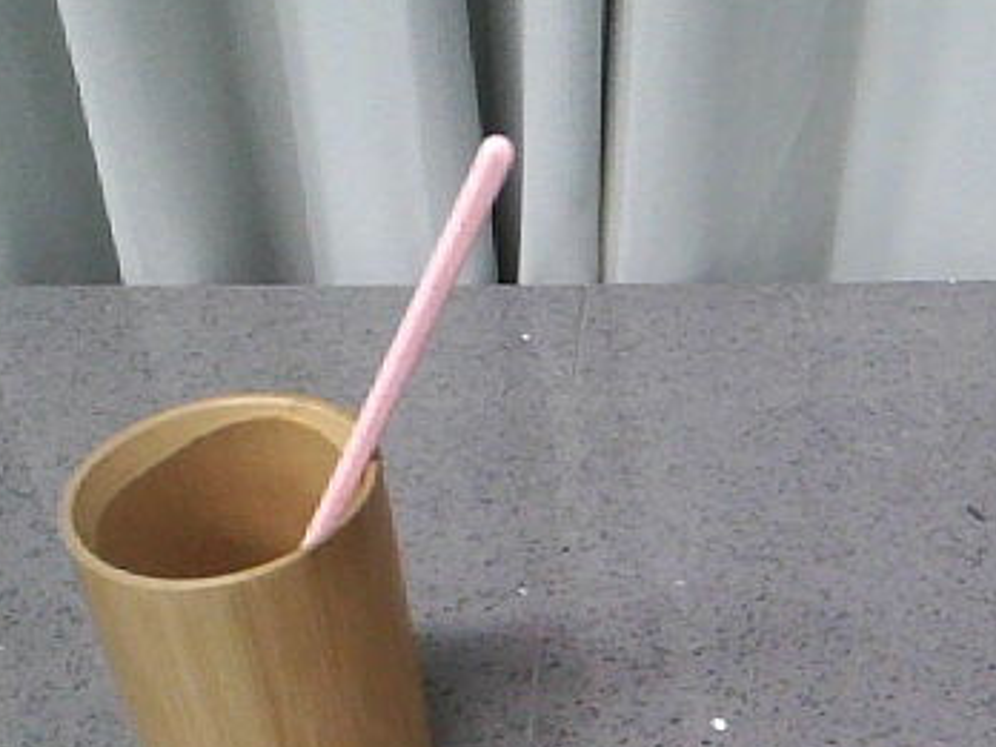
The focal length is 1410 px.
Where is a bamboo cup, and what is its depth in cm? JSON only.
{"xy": [264, 662], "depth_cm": 34.8}
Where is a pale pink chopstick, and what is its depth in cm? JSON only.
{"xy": [493, 161], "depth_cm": 32.7}
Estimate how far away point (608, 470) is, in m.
0.584
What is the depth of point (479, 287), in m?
0.708
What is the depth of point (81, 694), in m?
0.483
